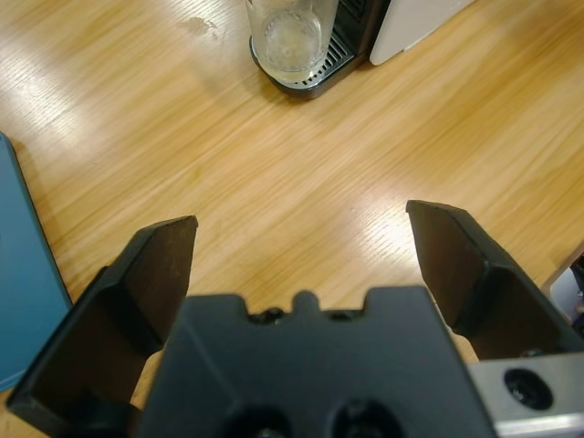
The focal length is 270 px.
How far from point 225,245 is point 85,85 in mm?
213

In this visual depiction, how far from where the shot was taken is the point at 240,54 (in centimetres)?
27.4

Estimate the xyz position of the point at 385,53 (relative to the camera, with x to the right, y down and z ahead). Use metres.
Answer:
(0.084, -0.177, 0.261)

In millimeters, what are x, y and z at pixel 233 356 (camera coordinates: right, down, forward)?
(-11, 21, 47)

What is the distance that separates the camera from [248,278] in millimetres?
248

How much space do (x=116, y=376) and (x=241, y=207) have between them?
0.194 m

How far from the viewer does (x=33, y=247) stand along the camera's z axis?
0.239 metres

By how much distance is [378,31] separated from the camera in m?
0.233

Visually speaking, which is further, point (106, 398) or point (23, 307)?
point (23, 307)

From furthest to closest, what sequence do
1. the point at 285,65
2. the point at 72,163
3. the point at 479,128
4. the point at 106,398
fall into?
the point at 479,128 → the point at 72,163 → the point at 285,65 → the point at 106,398

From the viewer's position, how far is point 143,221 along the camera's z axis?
24.9 centimetres

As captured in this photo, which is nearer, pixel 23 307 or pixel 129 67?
pixel 23 307

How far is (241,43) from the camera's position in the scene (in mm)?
275

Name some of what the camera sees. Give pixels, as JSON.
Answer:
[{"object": "glass", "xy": [290, 37]}]

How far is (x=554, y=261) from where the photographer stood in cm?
26.4

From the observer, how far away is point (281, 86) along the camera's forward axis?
0.808ft

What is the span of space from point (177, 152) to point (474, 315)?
0.265m

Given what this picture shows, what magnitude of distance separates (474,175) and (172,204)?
0.296m
